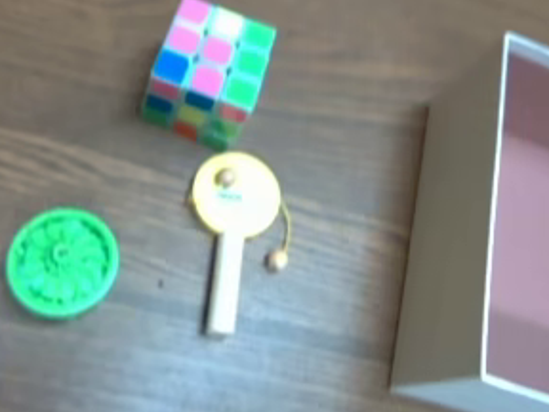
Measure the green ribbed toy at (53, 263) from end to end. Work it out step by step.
True size ≈ 5.1 cm
Opposite edges: (6, 263), (119, 263)
Size in pixels = 119 − 6 = 113 px
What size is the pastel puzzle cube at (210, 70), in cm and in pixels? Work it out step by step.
True size ≈ 7.7 cm
Opposite edges: (184, 137), (233, 12)
Size in pixels = √((233 − 184)² + (137 − 12)²) = 134 px
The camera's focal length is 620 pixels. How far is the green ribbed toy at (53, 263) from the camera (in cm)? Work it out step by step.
Depth = focal length × true size / size in pixels = 620 × 5.1 / 113 = 28.0 cm
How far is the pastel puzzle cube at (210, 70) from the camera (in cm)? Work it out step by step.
Depth = focal length × true size / size in pixels = 620 × 7.7 / 134 = 35.6 cm
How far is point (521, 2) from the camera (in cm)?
50.9
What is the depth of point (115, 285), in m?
0.320
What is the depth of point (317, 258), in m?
0.360
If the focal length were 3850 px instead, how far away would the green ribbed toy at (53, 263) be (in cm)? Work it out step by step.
Depth = focal length × true size / size in pixels = 3850 × 5.1 / 113 = 173.8 cm
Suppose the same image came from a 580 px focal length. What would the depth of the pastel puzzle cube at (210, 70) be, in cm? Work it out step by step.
Depth = focal length × true size / size in pixels = 580 × 7.7 / 134 = 33.3 cm
